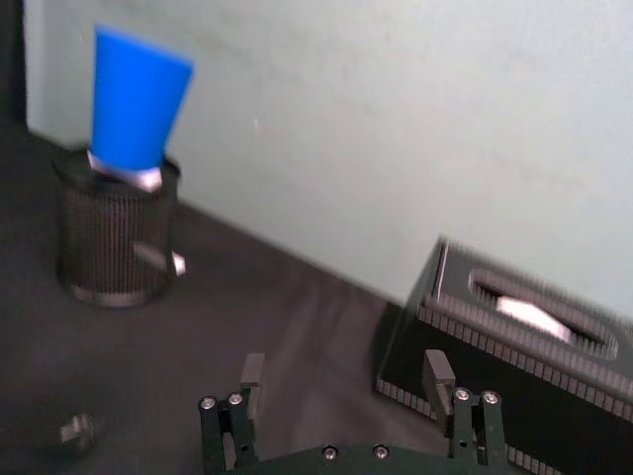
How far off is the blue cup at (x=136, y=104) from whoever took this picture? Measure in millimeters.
approx. 244 millimeters
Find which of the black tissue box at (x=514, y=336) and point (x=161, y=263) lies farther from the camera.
point (x=161, y=263)
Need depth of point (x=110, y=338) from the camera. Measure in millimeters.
approx. 269 millimeters
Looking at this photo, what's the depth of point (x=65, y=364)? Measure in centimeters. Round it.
approx. 24 centimeters
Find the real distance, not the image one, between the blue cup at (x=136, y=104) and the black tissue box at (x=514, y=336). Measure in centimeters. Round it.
approx. 28 centimeters
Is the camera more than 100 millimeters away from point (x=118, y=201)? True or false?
true
